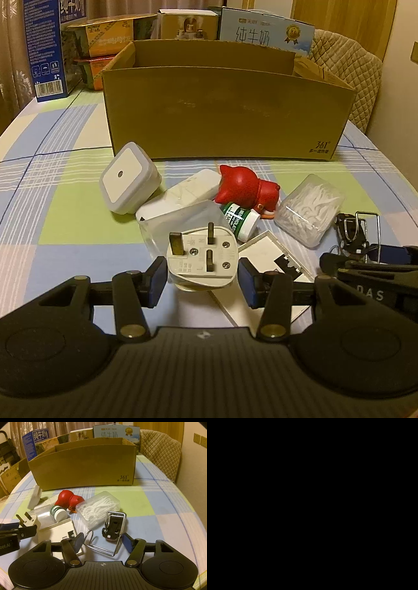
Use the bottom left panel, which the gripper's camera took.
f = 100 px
The distance from the white plug near (32,521) to the floss pick box near (98,507) is 0.136 meters.
The picture puts the floss pick box near (98,507) at a depth of 0.199 meters.
The nearer to the camera, of the white plug near (32,521) and the cardboard box near (82,465), is the white plug.
Ranking the point at (181,499) and the flat white plate near (62,530) by depth, the farther comes out as the point at (181,499).
